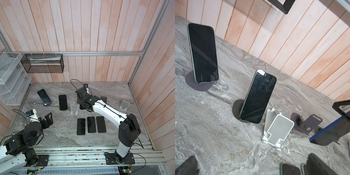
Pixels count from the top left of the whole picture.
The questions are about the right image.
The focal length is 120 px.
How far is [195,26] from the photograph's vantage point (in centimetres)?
30.1

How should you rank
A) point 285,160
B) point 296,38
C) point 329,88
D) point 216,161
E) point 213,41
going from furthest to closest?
point 329,88 → point 296,38 → point 285,160 → point 213,41 → point 216,161

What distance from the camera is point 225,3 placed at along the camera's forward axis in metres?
0.508

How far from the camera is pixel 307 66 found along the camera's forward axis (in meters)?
0.708

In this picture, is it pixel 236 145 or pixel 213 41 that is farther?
pixel 213 41

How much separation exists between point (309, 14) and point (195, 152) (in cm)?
63.7

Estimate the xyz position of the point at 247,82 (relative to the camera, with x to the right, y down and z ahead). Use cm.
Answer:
(-6.8, -1.9, 49.7)

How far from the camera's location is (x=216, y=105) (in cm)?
35.3

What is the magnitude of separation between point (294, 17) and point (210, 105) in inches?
19.62

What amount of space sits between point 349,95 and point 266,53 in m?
0.636

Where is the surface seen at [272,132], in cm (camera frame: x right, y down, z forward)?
(2.9, 13.2, 36.2)

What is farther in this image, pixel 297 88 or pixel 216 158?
pixel 297 88

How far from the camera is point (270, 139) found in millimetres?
365

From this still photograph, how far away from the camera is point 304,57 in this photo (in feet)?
2.207

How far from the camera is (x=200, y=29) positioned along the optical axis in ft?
1.017

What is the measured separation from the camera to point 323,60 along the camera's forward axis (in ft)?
2.240

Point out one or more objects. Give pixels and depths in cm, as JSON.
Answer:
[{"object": "blue-edged phone", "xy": [330, 133], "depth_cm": 31.0}]

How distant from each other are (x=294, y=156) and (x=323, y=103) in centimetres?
45.7
